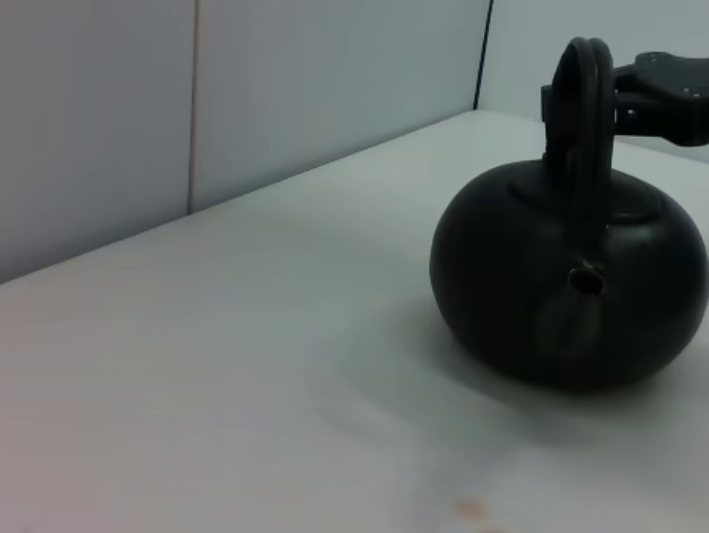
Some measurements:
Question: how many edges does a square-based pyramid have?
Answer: a square-based pyramid has eight edges.

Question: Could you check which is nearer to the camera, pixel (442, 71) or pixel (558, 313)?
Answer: Pixel (558, 313) is closer to the camera.

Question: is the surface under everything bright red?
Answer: no, the surface is white or pale grey.

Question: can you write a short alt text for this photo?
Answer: a round black kettle with a looped handle sits on a pale surface next to light panels.

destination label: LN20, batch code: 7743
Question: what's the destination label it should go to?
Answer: LN20

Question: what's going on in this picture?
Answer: a dark kettle with a short spout is on a white surface, with a black mechanical part right by its handle and pale panels behind.

